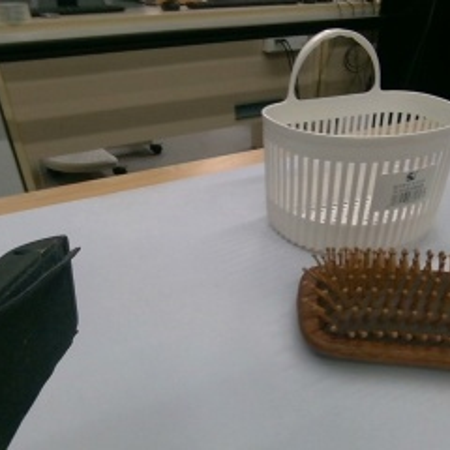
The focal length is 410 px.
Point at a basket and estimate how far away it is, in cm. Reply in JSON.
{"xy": [362, 173], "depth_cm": 28.2}
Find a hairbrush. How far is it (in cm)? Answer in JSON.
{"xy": [379, 304], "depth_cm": 24.4}
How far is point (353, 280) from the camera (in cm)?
26.0
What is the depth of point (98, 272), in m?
0.319
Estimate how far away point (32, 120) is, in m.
1.324
